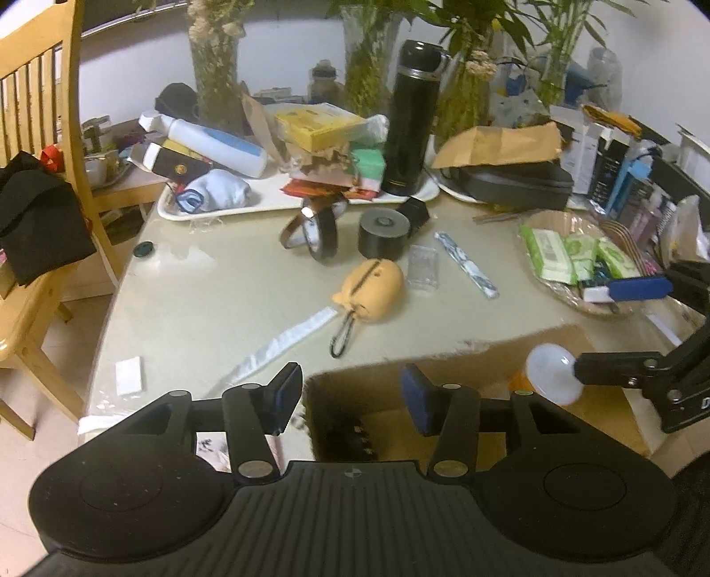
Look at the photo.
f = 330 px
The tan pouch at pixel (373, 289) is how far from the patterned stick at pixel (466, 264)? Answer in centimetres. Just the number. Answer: 15.4
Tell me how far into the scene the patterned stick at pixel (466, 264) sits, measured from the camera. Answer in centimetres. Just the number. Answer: 38.4
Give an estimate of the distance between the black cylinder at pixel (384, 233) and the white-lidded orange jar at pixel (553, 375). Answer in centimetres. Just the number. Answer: 22.9
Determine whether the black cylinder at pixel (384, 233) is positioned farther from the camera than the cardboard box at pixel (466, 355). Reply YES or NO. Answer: YES
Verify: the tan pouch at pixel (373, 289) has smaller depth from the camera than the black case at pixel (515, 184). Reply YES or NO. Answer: YES
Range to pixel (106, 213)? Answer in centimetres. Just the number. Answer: 73.0
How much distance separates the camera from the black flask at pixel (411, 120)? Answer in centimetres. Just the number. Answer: 41.0
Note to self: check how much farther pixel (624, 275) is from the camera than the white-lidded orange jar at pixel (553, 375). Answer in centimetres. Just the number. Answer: 15.3
